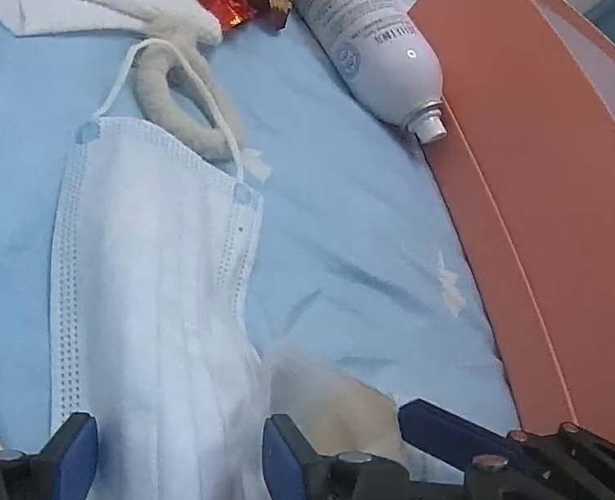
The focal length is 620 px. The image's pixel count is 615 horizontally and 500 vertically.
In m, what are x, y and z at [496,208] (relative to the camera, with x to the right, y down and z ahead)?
(0.110, -0.024, 0.348)

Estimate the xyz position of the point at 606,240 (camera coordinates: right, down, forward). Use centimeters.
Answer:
(15.5, -0.6, 29.1)

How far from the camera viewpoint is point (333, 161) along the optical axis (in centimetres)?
32.6

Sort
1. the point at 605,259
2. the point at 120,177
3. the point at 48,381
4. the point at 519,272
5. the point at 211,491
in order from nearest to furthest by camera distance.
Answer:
the point at 211,491, the point at 48,381, the point at 120,177, the point at 605,259, the point at 519,272

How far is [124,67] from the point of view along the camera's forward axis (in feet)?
0.87

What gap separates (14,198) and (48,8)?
0.361 ft

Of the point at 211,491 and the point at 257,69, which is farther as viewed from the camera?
the point at 257,69

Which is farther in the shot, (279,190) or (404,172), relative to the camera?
(404,172)

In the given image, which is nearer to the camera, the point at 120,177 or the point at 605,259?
the point at 120,177

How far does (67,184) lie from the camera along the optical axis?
20.8cm

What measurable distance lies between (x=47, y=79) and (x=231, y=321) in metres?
0.13

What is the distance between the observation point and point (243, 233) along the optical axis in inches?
9.32

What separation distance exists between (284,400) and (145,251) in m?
0.07

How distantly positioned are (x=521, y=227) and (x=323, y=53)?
6.44 inches

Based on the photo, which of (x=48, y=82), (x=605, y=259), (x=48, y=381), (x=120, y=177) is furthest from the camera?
(x=605, y=259)

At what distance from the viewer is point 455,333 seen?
31.7cm

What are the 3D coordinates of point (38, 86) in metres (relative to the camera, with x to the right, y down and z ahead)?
(-0.107, -0.069, 0.229)

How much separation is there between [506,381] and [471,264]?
71 mm

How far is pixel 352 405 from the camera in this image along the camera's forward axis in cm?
21.3

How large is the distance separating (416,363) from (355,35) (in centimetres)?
19.8

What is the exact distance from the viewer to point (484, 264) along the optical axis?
0.35m

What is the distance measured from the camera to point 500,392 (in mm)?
318

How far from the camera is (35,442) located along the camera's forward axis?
15.8 cm
